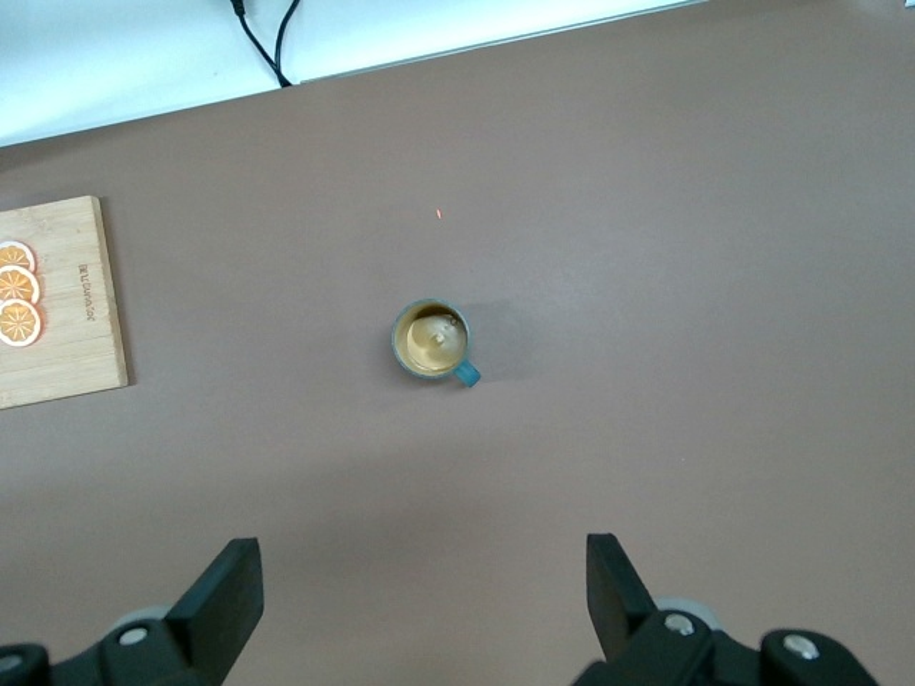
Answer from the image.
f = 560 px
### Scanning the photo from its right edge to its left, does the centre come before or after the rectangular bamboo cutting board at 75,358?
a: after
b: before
b

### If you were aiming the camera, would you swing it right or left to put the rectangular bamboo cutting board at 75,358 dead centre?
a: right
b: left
b

